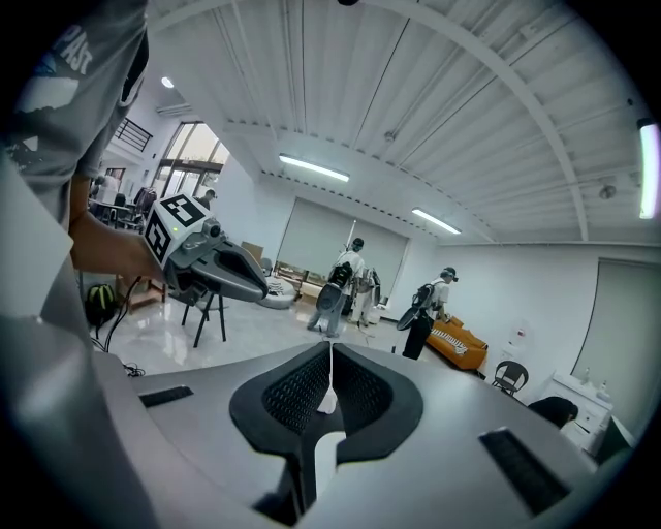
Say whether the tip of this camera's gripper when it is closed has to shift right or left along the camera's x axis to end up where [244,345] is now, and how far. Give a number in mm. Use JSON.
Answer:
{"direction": "left", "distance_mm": 980}

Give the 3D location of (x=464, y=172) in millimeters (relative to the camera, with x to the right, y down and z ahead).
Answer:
(1694, -1212, 1475)

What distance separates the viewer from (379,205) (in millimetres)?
3597

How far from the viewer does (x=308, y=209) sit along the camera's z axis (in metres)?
3.955

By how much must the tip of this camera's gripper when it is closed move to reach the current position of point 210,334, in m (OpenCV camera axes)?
(-1.372, 0.716, 1.299)

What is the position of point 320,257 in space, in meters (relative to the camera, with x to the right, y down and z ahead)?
(-0.322, -0.212, 4.085)

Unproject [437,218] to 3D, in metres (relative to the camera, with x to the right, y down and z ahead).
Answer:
(1.840, -0.835, 2.390)

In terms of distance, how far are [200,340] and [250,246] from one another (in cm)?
277.4

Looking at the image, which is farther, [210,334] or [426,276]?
[426,276]

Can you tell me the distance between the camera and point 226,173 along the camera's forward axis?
3384mm

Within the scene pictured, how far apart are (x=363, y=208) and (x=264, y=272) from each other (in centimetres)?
295.1

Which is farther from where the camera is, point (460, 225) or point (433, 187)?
point (460, 225)

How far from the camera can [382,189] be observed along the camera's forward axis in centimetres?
281.2

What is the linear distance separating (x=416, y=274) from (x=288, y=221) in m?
3.922

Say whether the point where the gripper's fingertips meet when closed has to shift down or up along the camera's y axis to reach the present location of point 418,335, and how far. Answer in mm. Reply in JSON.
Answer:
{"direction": "down", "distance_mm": 946}

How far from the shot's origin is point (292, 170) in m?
3.130

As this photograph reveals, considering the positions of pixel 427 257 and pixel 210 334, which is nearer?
pixel 210 334

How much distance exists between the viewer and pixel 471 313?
2.707 m

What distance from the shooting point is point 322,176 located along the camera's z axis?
118.97 inches

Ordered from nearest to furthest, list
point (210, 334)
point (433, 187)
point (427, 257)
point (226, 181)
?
1. point (210, 334)
2. point (433, 187)
3. point (226, 181)
4. point (427, 257)

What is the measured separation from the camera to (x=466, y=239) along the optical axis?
3167mm

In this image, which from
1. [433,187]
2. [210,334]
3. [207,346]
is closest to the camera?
[207,346]

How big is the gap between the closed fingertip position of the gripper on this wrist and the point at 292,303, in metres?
3.457

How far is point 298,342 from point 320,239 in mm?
2715

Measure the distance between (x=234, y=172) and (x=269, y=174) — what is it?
981 mm

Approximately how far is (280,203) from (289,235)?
87.1 centimetres

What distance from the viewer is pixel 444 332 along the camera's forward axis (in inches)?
117.78
